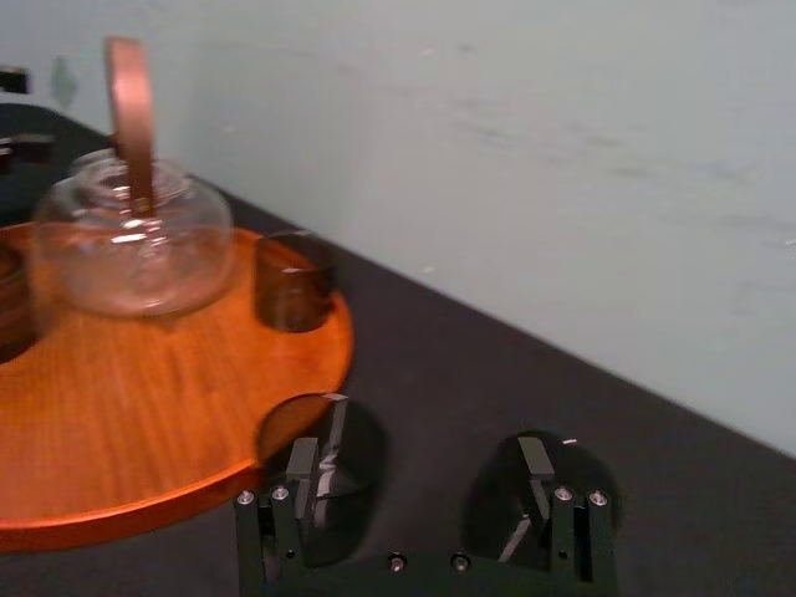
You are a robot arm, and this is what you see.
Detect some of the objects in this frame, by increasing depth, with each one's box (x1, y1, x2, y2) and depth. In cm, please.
round wooden tray: [0, 229, 353, 551], 28.4 cm
glass teapot: [31, 37, 234, 317], 33.7 cm
brown glass cup: [254, 230, 336, 332], 35.8 cm

